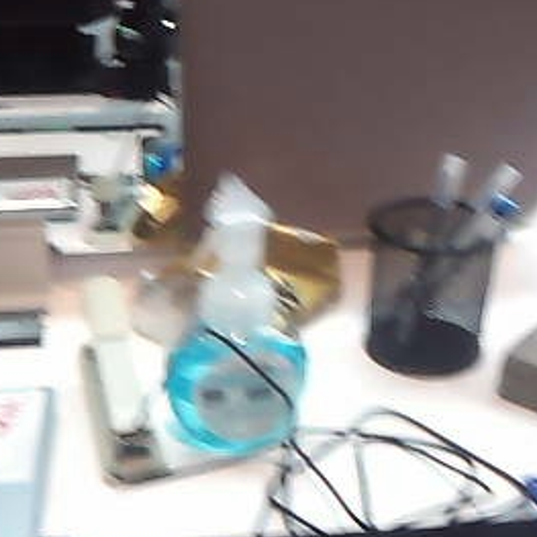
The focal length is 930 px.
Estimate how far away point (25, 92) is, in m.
0.707
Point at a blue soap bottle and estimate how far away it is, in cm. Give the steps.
Pixel: (231, 411)
Endpoints: (220, 452), (267, 207)
Span in pixels = √((267 − 220)² + (452 − 207)²) = 249 px
Actual span ≈ 14.9 cm
Depth = focal length × actual span / span in pixels = 930 × 14.9 / 249 = 55.7 cm
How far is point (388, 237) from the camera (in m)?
0.615
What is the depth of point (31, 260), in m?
0.732
